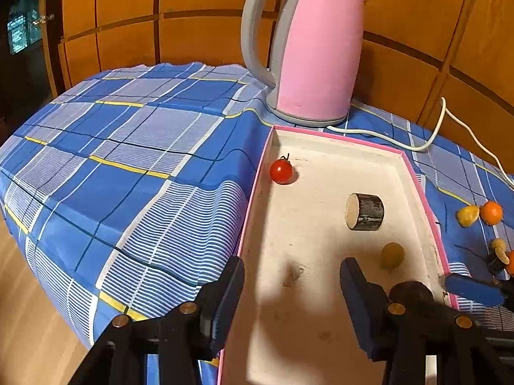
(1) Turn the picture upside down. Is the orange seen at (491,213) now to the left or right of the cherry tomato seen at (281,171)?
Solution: left
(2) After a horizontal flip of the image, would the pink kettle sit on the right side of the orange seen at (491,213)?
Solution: yes
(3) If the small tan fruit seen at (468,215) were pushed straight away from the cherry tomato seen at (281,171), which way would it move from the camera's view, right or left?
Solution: right
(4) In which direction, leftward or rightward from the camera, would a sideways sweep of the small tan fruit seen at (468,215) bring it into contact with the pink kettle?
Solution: leftward
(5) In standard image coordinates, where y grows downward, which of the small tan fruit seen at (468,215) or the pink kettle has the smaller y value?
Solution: the pink kettle
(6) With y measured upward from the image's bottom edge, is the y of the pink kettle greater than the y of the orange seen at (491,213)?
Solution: yes
